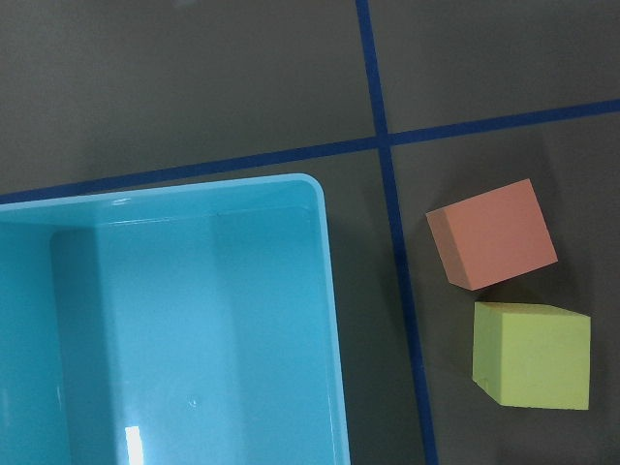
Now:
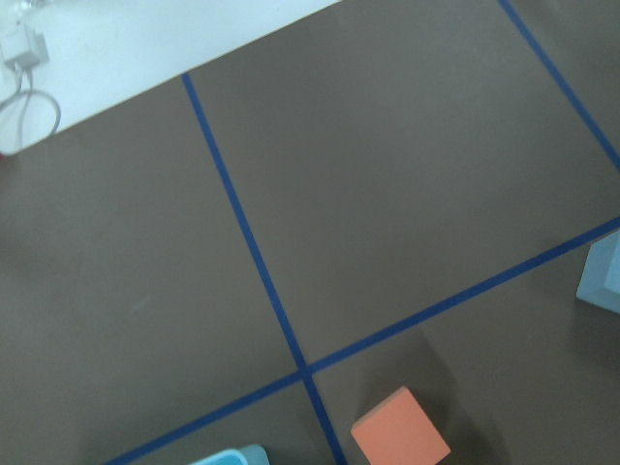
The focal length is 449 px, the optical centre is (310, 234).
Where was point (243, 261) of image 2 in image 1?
out of view
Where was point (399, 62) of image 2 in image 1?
out of view
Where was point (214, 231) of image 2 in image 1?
out of view
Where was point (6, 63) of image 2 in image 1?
out of view
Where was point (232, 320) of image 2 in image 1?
[309, 52]
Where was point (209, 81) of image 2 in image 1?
out of view
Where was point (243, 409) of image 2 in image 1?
[297, 163]
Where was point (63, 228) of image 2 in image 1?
out of view
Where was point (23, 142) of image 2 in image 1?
out of view
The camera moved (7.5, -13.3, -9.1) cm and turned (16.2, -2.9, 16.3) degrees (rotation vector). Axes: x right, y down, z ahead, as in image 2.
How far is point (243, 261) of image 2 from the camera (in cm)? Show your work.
Match in image 1: out of view, so can't triangulate
Estimated depth ~ 50.7 cm
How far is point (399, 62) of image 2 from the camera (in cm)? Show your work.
Match in image 1: out of view, so can't triangulate
Estimated depth ~ 55.0 cm
